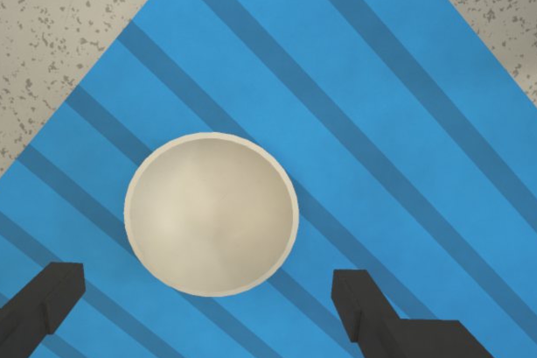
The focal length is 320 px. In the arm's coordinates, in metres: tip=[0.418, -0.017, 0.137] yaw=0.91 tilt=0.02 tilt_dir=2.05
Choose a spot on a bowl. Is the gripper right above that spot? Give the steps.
Bowl: at (211, 214)
Going straight down, the gripper lands at: (219, 203)
Gap right in the picture ≈ -0.004 m
Gap up in the picture ≈ -0.007 m
Picture right, in the arm's axes = (cos(yaw), sin(yaw)) = (cos(0.91), sin(0.91)) = (0.614, 0.790)
Picture up, in the arm's axes = (-sin(yaw), cos(yaw)) = (-0.790, 0.614)
Move = gap right · picture right + gap up · picture up = -0.004 · (0.614, 0.790) + (-0.007) · (-0.790, 0.614) = (0.003, -0.007) m
Goal = tip + move = (0.418, -0.017) + (0.003, -0.007) = (0.421, -0.024) m
Distance to move = √(0.003² + (-0.007)²) = 0.008 m
Lined up (within 0.02 m)? 0.008 < 0.02, so yes
